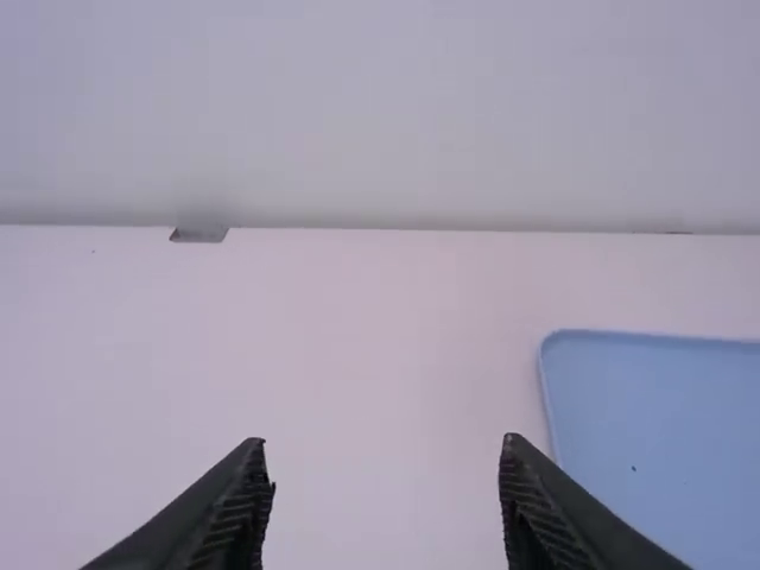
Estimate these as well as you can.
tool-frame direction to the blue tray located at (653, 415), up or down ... down
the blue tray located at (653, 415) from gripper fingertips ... 13.4 in
